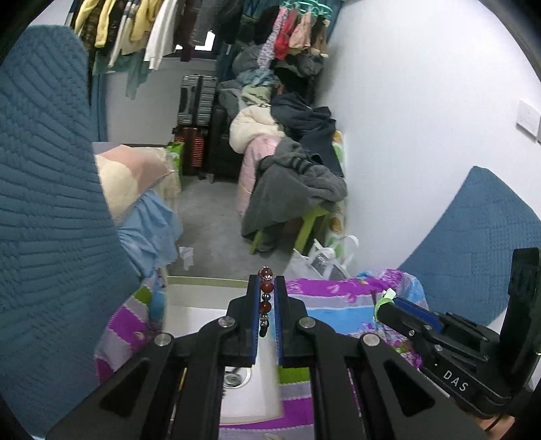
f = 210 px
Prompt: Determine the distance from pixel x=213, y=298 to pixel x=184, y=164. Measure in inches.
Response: ~57.5in

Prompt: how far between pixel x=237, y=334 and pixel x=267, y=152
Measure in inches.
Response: Estimated: 40.9in.

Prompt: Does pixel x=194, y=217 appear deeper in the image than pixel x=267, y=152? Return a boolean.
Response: true

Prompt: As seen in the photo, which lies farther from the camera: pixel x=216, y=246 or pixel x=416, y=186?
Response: The more distant is pixel x=216, y=246.

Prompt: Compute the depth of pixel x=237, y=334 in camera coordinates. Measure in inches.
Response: Around 3.1in.

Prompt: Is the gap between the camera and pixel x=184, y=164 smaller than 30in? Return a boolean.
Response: false

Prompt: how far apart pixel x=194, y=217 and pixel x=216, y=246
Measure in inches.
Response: It's about 11.5in.

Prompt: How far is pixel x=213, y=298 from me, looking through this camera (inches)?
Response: 15.1in from the camera.

